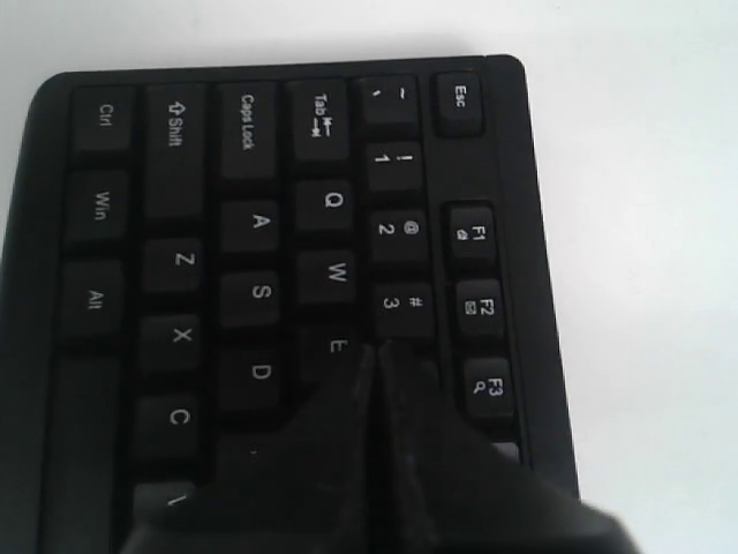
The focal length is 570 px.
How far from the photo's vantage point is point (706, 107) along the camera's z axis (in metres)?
0.177

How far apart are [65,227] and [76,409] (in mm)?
46

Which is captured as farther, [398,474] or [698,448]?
[698,448]

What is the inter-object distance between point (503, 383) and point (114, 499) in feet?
0.307

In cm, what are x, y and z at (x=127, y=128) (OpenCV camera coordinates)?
(-6.4, -3.3, 15.1)

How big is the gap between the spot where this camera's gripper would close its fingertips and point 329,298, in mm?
33

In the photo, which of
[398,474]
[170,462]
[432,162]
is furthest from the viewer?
[432,162]

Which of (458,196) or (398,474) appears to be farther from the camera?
(458,196)

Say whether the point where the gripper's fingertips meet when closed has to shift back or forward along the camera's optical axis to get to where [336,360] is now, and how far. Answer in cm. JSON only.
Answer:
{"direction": "forward", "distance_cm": 1.8}

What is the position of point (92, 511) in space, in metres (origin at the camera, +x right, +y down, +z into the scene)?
(-0.063, 0.059, 0.131)

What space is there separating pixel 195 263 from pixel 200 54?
7.3 centimetres

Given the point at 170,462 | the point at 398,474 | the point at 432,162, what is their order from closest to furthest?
1. the point at 398,474
2. the point at 170,462
3. the point at 432,162

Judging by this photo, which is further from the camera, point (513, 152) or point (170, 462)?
point (513, 152)

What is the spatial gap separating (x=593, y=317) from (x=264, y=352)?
0.092 m

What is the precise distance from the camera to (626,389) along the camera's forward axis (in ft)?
0.515

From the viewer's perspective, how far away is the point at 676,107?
6.96 inches

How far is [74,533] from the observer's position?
0.130 metres

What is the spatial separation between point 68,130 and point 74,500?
3.69 inches

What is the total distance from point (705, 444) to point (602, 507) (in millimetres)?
33

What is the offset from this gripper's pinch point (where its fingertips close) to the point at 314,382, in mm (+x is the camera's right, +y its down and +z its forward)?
(-15, -3, 17)

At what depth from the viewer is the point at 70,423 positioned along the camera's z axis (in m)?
0.136

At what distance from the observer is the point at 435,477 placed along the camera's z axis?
66 mm

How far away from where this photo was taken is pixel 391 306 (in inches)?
5.57

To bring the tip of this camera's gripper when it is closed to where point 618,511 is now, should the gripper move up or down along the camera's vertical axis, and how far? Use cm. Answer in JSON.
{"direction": "down", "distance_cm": 3.3}

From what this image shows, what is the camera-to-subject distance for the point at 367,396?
0.307 feet

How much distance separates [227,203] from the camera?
147 millimetres

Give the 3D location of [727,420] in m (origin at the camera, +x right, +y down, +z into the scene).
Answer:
(0.097, 0.045, 0.155)
